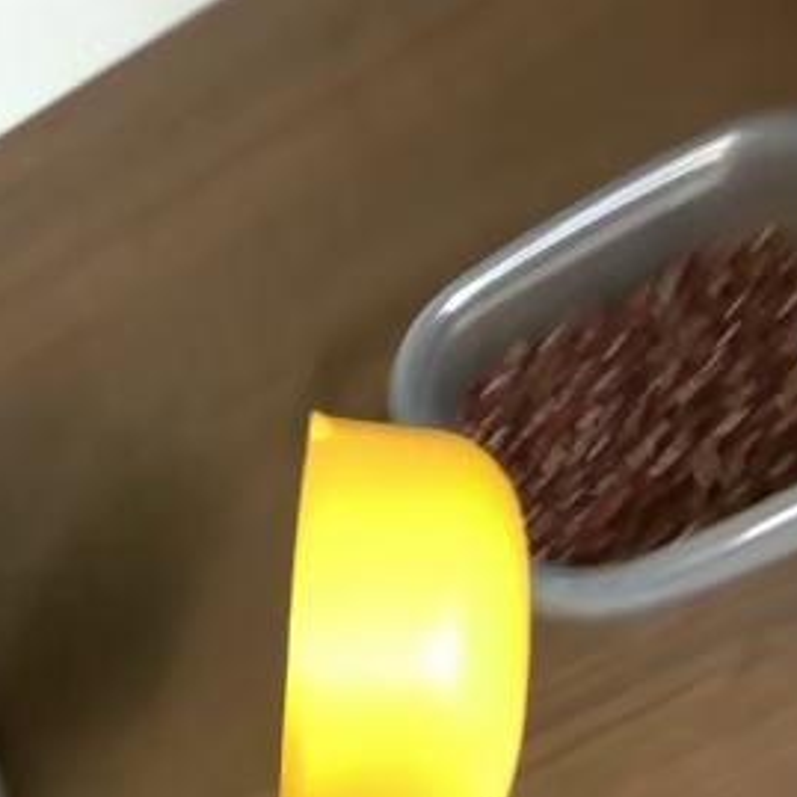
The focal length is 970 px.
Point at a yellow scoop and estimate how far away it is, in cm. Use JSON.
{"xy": [410, 617], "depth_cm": 10.9}
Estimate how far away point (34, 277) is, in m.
0.47
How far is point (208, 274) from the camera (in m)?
0.44
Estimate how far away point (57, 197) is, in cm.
49.1
